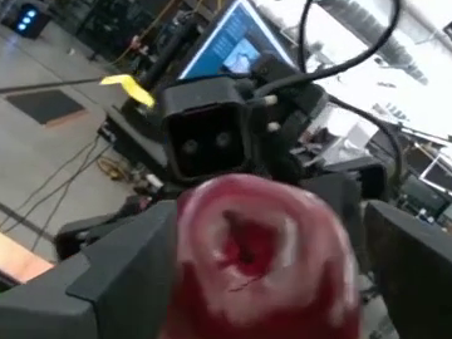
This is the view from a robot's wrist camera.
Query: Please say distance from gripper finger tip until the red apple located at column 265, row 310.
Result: 0.9 inches
